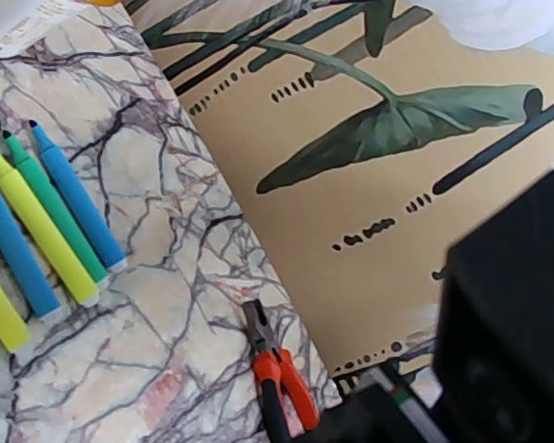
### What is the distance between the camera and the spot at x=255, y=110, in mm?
Depth: 724mm.

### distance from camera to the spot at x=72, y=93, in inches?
Estimated at 19in.

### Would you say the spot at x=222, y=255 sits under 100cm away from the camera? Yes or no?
yes

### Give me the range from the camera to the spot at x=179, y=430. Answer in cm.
About 41cm.

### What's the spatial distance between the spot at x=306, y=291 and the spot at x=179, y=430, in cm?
Somewhere around 37cm.

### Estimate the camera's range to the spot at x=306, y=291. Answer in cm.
It's 76cm away.

